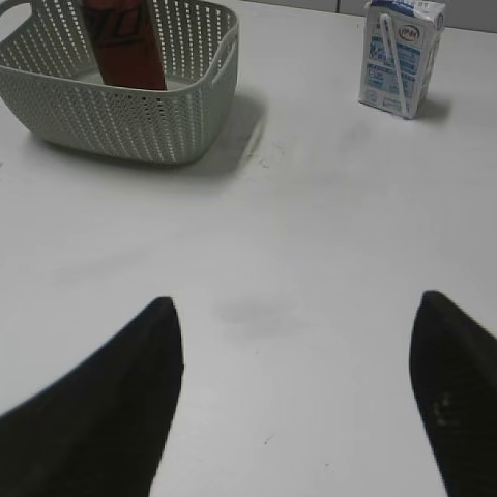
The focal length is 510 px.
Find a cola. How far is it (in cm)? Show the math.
Position in the image: (124, 47)
Edge pixels: (94, 51), (156, 37)
Span in pixels = √((156 - 94)² + (51 - 37)²) = 64 px
Physical span ≈ 5.0 cm
Depth = focal length · physical span / span in pixels = 510 · 5.0 / 64 = 39.8 cm
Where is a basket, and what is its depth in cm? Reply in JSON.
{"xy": [127, 118], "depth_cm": 39.6}
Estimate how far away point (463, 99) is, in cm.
53.8
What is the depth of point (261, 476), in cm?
29.2
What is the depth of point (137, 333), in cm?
9.8
